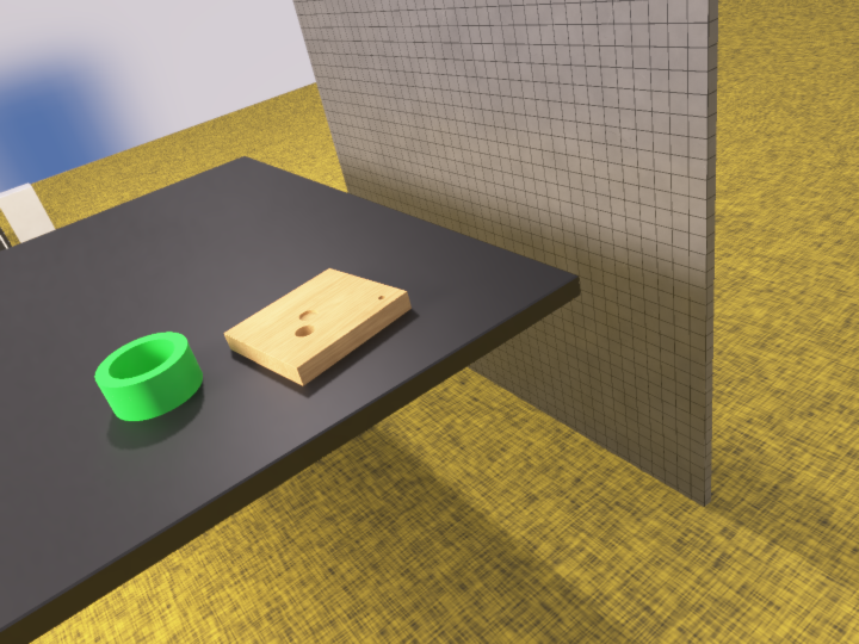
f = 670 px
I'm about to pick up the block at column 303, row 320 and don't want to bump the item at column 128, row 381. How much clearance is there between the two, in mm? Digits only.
45

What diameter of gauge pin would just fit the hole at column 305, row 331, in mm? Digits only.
25

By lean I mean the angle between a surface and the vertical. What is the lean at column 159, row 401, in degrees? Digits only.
0

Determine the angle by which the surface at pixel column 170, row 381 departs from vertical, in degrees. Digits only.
0

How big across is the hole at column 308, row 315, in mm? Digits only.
24

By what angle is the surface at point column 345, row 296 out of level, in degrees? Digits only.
0

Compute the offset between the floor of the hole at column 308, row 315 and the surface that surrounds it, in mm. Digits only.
4

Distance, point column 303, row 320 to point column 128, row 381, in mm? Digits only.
207

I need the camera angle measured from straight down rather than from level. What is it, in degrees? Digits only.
59

